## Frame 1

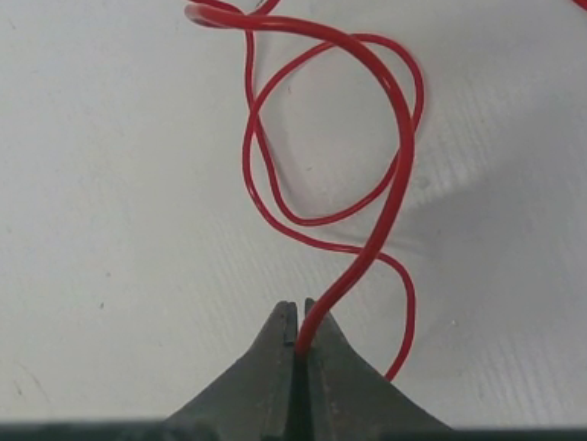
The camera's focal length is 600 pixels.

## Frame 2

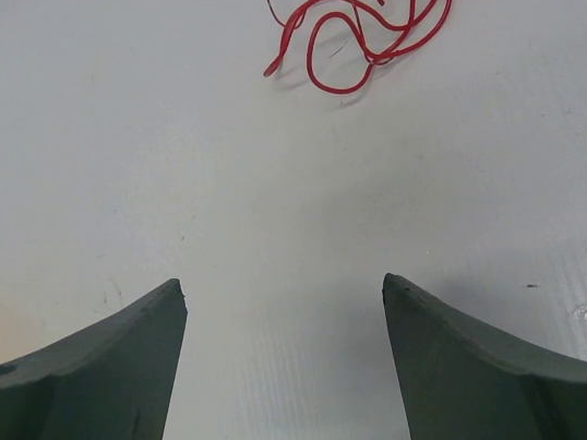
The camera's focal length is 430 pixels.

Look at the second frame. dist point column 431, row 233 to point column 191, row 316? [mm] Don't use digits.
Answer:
one hundred sixty-one millimetres
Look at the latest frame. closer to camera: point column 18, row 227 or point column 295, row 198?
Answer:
point column 295, row 198
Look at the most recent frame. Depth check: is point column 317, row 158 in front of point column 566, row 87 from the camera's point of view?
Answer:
nope
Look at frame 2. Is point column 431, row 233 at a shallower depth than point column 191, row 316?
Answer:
yep
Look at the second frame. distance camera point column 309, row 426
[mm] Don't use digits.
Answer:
two hundred twenty-six millimetres
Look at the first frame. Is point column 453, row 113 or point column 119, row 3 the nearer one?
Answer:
point column 453, row 113
